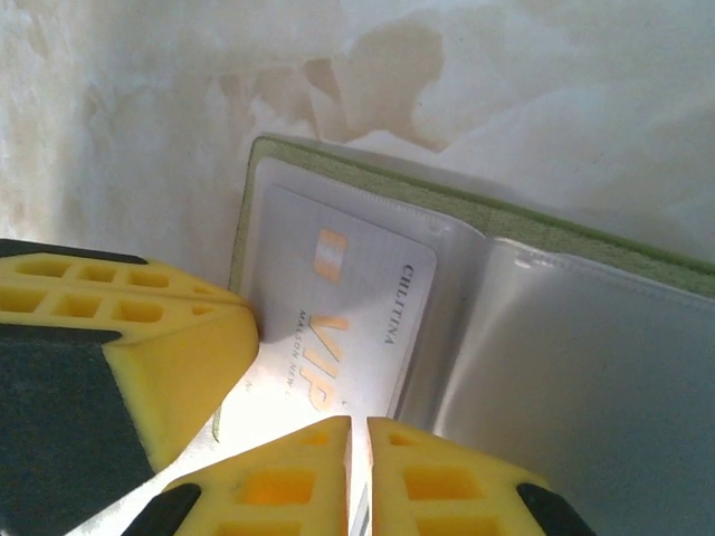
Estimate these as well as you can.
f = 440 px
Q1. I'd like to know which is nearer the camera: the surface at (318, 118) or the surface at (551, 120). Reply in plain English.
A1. Should be the surface at (551, 120).

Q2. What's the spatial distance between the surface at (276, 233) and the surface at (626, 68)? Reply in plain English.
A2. About 3.5 in apart.

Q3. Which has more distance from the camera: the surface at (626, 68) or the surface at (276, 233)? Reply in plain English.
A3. My answer is the surface at (276, 233).

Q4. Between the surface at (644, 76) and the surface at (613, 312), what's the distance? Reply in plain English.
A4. Straight line: 1.6 in.

